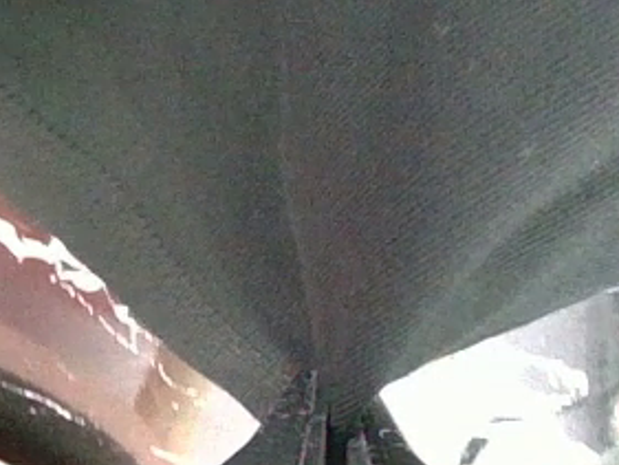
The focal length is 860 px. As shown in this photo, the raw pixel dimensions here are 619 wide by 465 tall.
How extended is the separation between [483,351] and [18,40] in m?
0.124

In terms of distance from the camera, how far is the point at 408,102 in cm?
12.1

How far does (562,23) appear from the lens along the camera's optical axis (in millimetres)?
111

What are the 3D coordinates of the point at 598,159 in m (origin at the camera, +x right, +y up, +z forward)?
(0.041, 0.010, 0.119)

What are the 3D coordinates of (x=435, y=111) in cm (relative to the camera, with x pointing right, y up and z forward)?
(1.8, 1.7, 12.0)

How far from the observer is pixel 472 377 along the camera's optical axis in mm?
214

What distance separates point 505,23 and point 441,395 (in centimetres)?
12.8

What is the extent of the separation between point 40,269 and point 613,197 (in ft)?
0.483

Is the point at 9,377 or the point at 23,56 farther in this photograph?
the point at 9,377

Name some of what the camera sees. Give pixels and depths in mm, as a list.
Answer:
- dark cloth (415, 29): 119 mm

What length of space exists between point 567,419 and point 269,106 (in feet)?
0.429

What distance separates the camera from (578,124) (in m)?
0.115

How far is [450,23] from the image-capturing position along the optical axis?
0.117 m

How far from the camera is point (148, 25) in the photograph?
0.137 m

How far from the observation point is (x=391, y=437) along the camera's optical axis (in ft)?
0.363

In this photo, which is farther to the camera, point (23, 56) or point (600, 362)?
point (600, 362)

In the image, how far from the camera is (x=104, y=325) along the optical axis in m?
0.230
